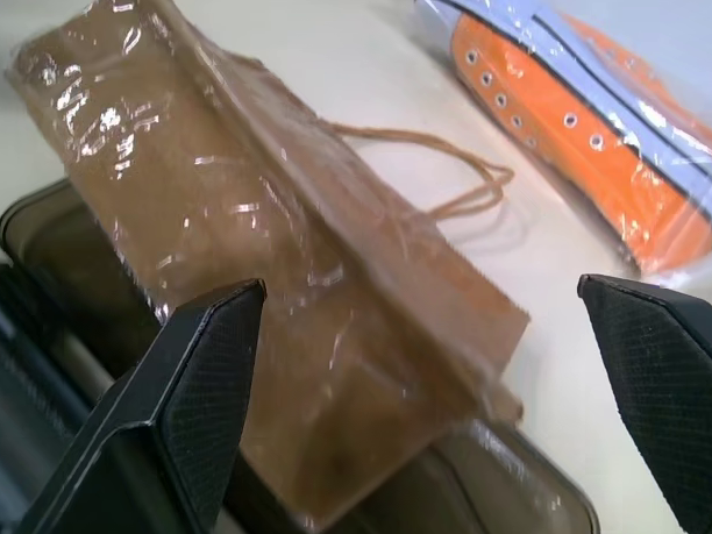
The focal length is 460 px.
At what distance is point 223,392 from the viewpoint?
0.249ft

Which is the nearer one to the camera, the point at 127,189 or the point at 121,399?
the point at 121,399

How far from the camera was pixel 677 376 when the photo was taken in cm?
7.0

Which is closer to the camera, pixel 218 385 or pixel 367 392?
pixel 218 385

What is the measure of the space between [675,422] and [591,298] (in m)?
0.034

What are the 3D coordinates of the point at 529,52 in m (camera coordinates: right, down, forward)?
(0.108, -0.133, 0.283)

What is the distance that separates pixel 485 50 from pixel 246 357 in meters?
0.277

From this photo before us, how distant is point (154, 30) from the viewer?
14.3cm

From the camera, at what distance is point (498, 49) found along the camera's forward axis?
29.0 centimetres

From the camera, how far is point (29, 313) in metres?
0.133

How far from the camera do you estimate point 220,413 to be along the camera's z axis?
0.074m

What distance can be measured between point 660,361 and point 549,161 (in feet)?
0.796

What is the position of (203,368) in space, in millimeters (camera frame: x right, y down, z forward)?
(-23, 15, 69)

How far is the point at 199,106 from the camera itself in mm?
134

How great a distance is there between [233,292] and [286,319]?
32mm

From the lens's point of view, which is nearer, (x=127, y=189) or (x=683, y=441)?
(x=683, y=441)

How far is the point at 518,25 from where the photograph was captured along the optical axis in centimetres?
28.3
